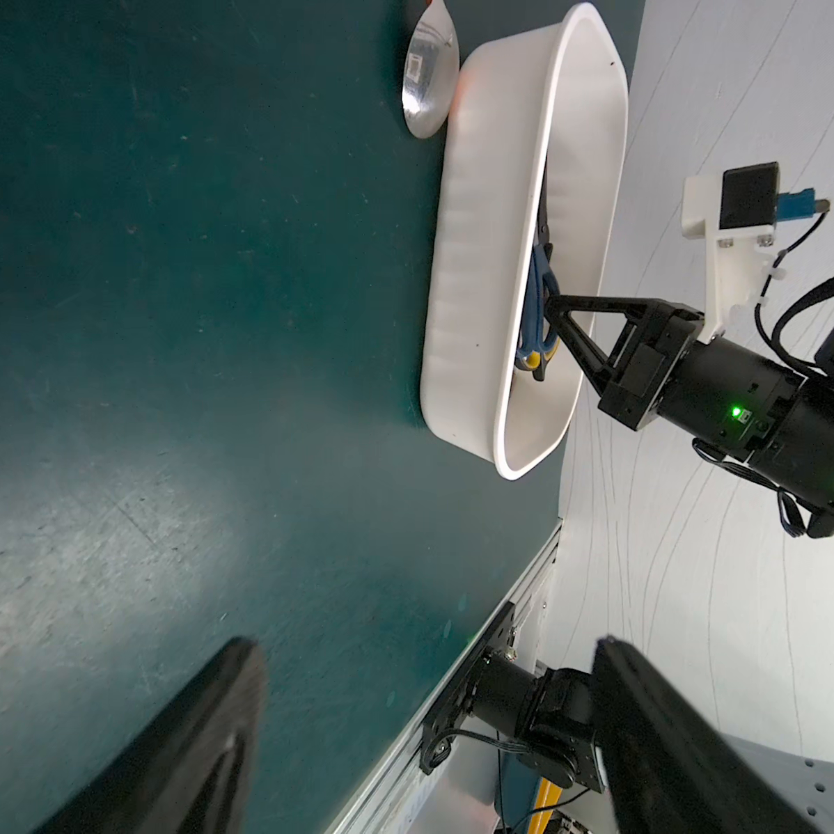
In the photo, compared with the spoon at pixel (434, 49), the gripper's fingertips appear lower.
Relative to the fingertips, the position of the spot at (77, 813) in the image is lower.
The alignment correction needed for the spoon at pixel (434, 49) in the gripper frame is 2 mm right and 128 mm up.
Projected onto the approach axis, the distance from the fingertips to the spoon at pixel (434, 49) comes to 205 mm.
